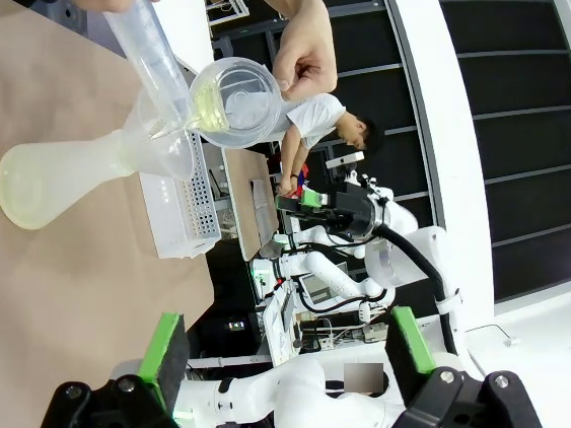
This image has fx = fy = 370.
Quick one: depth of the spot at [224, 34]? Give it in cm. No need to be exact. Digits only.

461

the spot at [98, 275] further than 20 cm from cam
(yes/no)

yes

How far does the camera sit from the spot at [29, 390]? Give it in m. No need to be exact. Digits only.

0.30

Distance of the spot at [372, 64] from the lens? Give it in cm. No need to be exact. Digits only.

453

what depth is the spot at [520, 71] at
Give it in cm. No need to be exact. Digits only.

390

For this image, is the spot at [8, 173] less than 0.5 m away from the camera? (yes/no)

yes

